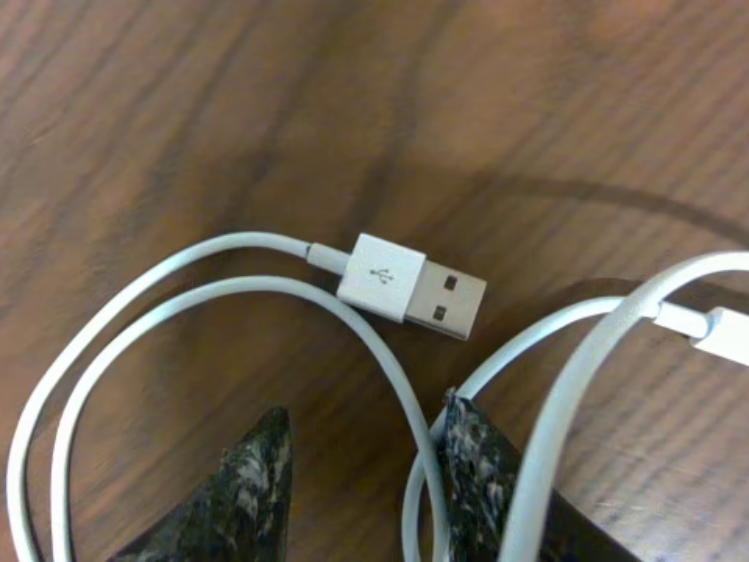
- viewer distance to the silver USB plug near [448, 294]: 10 cm
